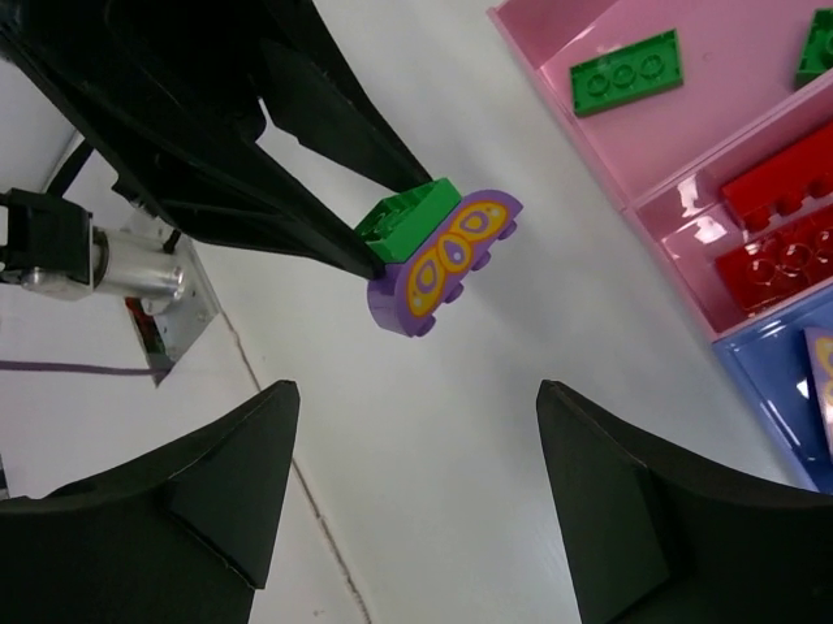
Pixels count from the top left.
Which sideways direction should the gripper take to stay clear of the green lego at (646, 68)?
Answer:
Left.
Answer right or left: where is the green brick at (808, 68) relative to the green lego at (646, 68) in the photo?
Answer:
Right.
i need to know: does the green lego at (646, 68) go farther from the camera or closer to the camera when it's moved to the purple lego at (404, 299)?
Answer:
Closer.
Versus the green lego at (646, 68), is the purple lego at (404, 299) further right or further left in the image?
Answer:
Left.
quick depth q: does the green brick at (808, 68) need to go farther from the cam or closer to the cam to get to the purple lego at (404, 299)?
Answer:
Closer.
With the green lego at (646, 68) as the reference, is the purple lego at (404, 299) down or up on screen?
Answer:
Down.
